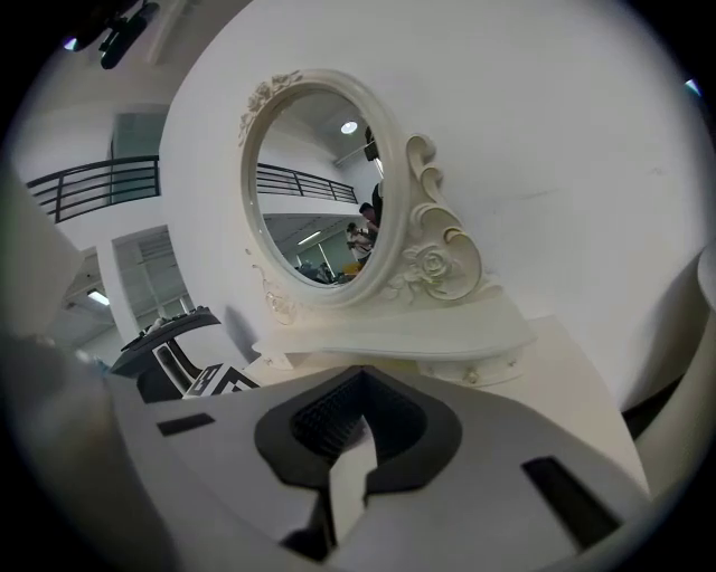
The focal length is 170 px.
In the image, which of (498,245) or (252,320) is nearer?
(498,245)

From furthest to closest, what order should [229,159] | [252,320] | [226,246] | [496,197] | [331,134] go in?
[331,134] → [252,320] → [226,246] → [229,159] → [496,197]

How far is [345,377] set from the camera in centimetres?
9.2

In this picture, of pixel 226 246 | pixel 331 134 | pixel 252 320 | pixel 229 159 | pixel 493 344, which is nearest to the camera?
pixel 493 344

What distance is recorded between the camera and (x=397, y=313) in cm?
37.2

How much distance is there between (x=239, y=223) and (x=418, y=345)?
2.155 ft

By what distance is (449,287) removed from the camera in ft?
0.992

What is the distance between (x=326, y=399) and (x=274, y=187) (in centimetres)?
419.8

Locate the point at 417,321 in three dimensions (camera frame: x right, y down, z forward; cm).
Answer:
(11.1, 7.3, 32.2)

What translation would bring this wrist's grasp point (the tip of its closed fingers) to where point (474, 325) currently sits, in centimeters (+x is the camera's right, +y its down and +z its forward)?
(18.8, 1.3, 13.1)

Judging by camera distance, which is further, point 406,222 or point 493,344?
point 406,222

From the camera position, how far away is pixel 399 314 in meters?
0.370

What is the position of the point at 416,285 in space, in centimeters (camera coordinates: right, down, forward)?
(11.0, 0.2, 33.0)

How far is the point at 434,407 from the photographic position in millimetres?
60

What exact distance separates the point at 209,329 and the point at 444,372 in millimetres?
960

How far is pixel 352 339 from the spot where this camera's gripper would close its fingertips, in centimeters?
25.7

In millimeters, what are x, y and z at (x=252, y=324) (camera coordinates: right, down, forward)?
(-568, 209, 779)

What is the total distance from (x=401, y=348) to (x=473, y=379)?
12.6 cm

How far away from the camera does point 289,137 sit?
134.84 inches

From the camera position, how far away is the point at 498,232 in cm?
26.3

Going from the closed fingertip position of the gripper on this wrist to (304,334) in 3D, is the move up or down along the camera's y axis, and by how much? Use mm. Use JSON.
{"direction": "down", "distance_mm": 96}

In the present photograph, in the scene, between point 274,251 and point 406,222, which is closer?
point 406,222

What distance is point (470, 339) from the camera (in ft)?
0.709

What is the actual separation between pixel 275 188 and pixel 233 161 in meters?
3.502

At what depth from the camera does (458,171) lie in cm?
25.8

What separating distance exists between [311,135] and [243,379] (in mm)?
5932

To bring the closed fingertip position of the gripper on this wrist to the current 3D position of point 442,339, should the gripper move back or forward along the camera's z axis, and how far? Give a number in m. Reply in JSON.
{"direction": "forward", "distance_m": 0.139}
